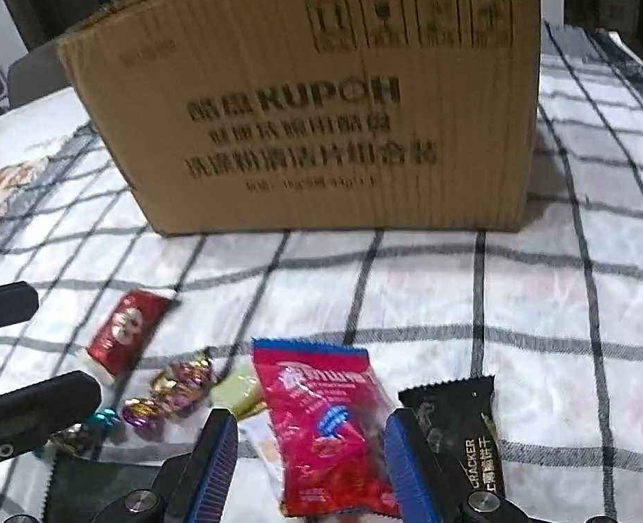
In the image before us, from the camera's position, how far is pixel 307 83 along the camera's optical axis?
182 millimetres

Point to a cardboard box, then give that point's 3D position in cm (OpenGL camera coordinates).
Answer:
(326,102), at (0.3, 7.3, -18.8)

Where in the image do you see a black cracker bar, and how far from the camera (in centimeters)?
(466, 438), 14.9 centimeters

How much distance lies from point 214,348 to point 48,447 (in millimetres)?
115

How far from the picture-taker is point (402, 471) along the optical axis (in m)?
0.094

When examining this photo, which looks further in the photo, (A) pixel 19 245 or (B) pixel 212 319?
(A) pixel 19 245

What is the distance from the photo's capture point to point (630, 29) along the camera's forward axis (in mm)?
2282

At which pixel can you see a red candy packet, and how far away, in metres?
(127,333), 0.216 metres

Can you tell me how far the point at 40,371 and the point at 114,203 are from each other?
16.5 cm

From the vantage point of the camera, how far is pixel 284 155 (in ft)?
0.708

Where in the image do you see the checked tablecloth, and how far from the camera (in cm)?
[584,326], 18.0 cm

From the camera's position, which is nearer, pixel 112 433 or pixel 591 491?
pixel 591 491

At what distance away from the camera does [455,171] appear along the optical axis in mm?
204

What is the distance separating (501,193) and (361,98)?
0.087 meters

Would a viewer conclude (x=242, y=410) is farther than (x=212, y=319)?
No

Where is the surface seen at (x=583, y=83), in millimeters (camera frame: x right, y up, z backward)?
(259, 183, -345)

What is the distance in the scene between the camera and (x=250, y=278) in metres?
0.244

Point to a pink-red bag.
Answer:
[326, 438]

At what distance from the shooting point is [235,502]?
15.7cm

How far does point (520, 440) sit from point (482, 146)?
5.21 inches

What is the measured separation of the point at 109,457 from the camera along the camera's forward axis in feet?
0.591

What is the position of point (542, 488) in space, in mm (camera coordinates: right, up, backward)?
(88, -87, -136)
